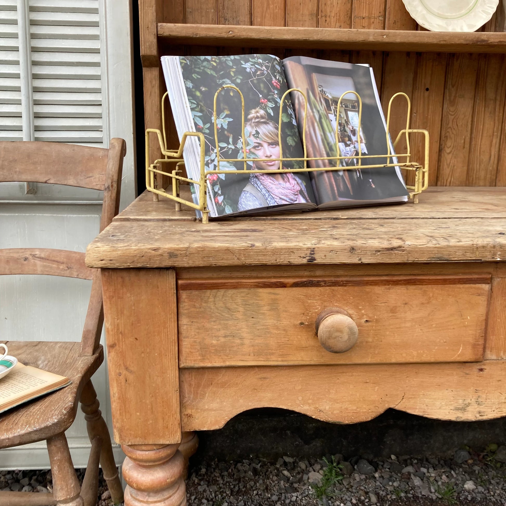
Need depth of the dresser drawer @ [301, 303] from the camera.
90.7 cm
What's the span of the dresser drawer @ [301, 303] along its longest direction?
39.8 cm
